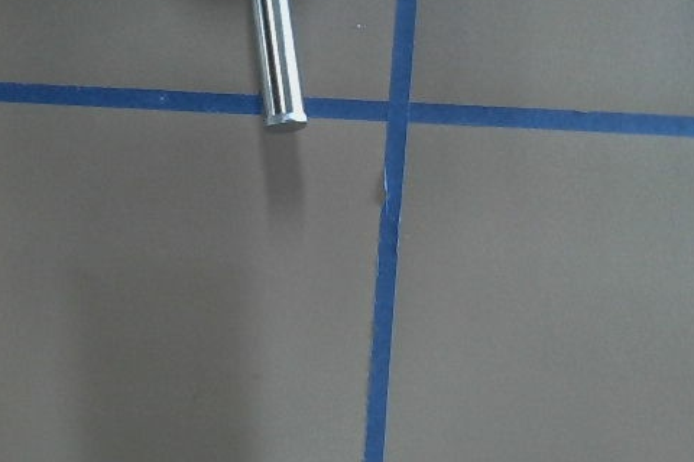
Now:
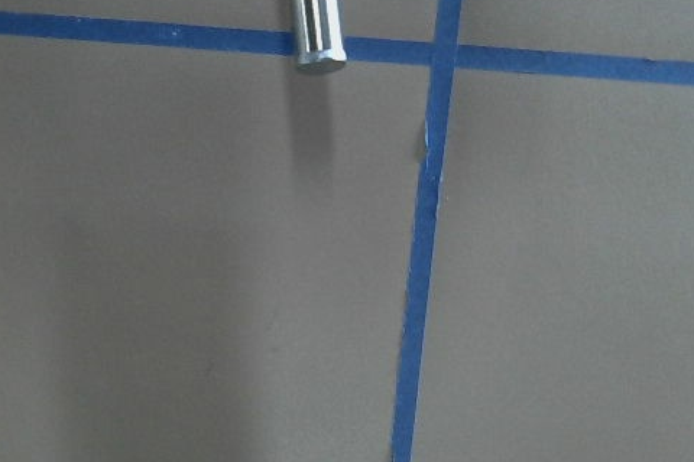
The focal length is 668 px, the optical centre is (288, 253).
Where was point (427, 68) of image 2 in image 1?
[383, 123]
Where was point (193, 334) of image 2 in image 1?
[182, 364]
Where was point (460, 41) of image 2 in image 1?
[412, 99]
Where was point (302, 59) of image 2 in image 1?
[269, 121]
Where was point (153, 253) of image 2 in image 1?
[146, 291]
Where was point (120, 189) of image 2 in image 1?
[116, 235]
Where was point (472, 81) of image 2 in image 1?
[423, 134]
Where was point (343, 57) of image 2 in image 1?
[304, 118]
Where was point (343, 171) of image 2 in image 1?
[313, 214]
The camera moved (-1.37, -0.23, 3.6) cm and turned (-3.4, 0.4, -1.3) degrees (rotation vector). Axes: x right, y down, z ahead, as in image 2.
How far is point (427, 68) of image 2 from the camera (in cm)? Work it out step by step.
In image 1: (383, 123)
Lens distortion: small
Corrected for the turn = (383, 123) rotated by (3.4, -0.4, 1.3) degrees = (383, 84)
Disparity in x = 383 - 427 = -44 px
Pixels from centre = 383 - 288 = 95 px
Depth = (focal length × move right - pixels from centre × move ahead) / disparity = (668 × (-1.37) - 95 × 3.6) / (-44) = (-915.16 - 342) / (-44) = -1257.16 / (-44) = 28.6 cm
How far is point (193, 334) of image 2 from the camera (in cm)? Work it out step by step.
In image 1: (182, 364)
Lens distortion: small
Corrected for the turn = (182, 364) rotated by (3.4, -0.4, 1.3) degrees = (176, 321)
Disparity in x = 176 - 193 = -17 px
Pixels from centre = 176 - 288 = -112 px
Depth = (focal length × move right - pixels from centre × move ahead) / disparity = (668 × (-1.37) - (-112) × 3.6) / (-17) = (-915.16 - (-403.2)) / (-17) = -511.96 / (-17) = 30.1 cm
